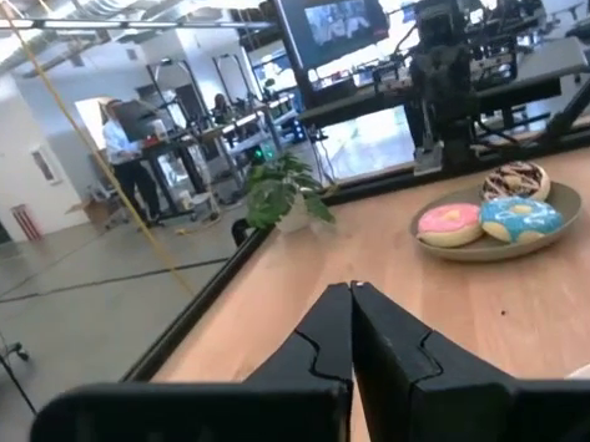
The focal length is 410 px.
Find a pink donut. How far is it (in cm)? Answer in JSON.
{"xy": [449, 228], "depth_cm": 47.6}
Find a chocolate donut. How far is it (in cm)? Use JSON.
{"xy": [519, 179], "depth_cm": 52.2}
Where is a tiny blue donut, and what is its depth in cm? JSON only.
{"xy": [519, 219], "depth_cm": 43.4}
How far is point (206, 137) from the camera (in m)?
4.234
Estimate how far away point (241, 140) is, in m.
4.415
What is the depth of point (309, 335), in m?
0.074
